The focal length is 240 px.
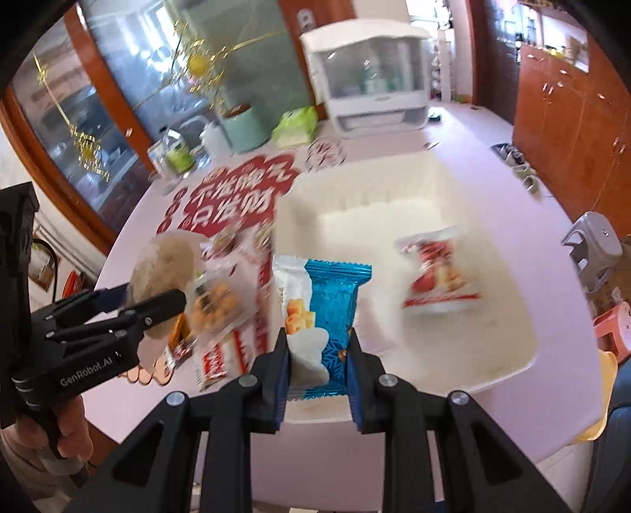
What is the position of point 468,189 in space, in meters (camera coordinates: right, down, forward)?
(0.270, -0.146, 0.348)

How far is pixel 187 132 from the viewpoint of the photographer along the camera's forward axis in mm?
614

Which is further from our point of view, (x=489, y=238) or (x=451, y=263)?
(x=451, y=263)

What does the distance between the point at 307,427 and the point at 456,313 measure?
0.709ft

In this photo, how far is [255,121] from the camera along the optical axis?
0.566 meters

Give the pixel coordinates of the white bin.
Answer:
(524, 355)

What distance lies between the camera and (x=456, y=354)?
22.4 centimetres

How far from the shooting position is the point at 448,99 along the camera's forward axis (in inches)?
81.53

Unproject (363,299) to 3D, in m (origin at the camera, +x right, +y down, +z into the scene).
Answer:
(0.058, 0.034, 0.291)

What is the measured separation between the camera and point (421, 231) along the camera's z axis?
12.71 inches

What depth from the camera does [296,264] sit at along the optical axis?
121mm

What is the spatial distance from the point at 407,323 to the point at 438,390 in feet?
0.286

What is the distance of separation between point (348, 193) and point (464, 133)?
40.7 cm

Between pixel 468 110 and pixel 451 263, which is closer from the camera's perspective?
pixel 451 263

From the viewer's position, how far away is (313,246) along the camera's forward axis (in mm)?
356

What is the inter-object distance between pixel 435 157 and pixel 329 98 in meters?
0.299

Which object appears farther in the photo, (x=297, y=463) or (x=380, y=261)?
(x=380, y=261)

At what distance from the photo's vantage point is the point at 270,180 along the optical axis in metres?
0.497

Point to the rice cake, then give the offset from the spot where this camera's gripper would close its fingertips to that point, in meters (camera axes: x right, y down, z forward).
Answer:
[165, 264], offset (-0.104, -0.041, 0.012)
